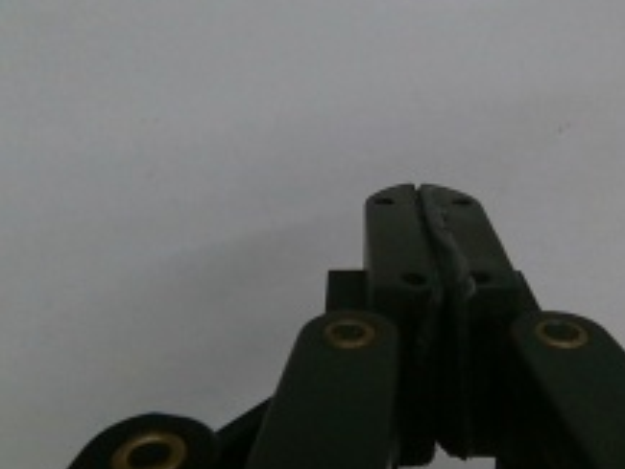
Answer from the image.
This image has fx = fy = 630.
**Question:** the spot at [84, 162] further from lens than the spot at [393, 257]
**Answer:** yes

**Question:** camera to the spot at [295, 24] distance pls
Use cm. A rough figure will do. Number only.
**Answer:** 17

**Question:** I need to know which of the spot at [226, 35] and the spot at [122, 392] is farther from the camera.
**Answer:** spot at [226, 35]

